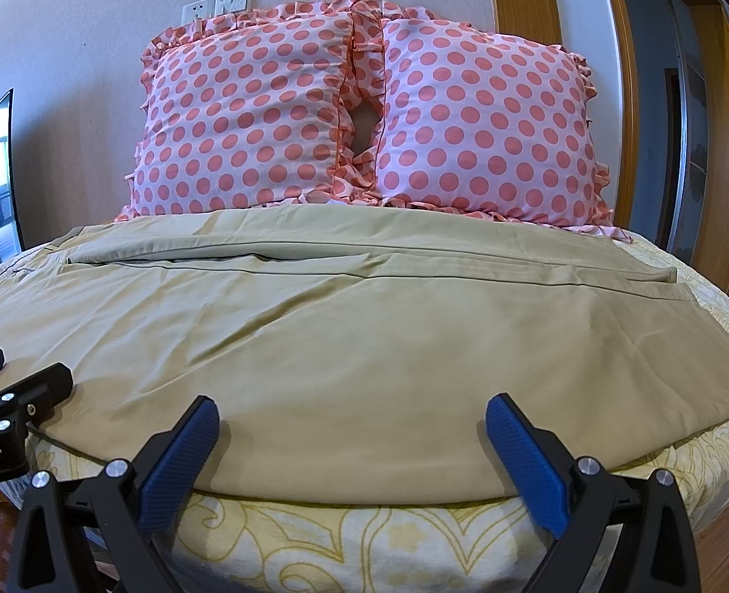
If I drew a straight line from the spot at (309, 329) to the spot at (200, 79), how long would it be? Answer in centimeters.
Approx. 56.0 cm.

If I drew a straight line from the spot at (601, 359) to the spot at (392, 321), how long would it be? Answer in centimeters.
Approx. 11.9 cm.

If I drew a straight line from the spot at (311, 128) to the spot at (521, 366), how long would it be? Answer in centimeters.
Approx. 47.2 cm.

